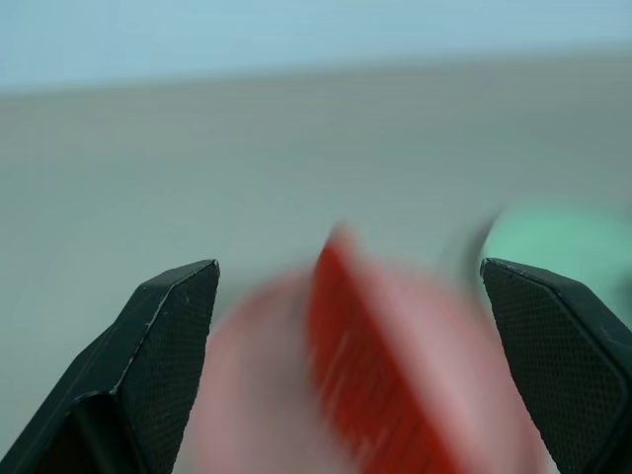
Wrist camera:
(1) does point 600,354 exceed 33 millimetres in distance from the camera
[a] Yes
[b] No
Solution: [a] Yes
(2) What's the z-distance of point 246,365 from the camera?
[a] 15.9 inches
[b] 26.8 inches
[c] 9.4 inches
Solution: [c] 9.4 inches
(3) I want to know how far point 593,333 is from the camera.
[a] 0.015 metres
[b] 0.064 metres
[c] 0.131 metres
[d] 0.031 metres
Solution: [b] 0.064 metres
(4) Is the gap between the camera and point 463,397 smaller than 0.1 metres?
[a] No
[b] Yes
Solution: [a] No
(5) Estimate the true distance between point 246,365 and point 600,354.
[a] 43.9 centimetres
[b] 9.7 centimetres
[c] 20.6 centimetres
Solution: [c] 20.6 centimetres
